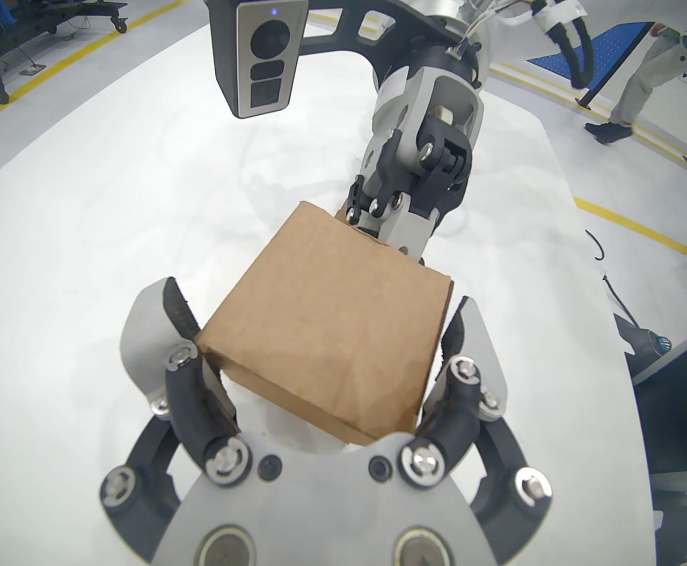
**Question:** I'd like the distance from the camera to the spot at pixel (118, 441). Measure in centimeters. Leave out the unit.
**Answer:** 12.8

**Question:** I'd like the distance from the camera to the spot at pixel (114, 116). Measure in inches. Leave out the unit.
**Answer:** 9.5

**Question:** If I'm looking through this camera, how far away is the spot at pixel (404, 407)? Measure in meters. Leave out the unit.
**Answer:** 0.090

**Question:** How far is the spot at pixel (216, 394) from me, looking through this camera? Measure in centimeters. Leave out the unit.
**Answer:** 8.0

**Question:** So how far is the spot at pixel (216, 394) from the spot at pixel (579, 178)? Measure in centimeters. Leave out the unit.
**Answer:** 230.2

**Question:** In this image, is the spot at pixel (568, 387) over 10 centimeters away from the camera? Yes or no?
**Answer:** yes

